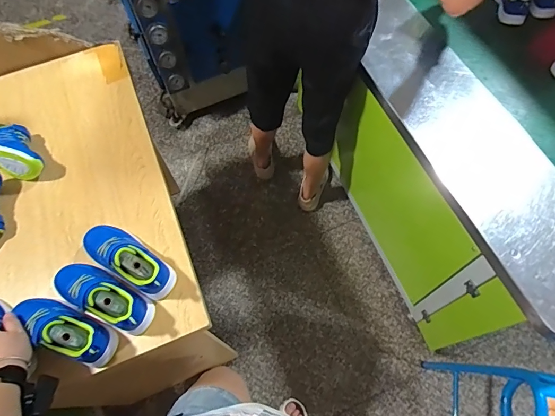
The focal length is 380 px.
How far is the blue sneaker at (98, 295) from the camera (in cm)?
67.6
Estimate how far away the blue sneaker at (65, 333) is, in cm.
65.2
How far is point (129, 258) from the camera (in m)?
0.671
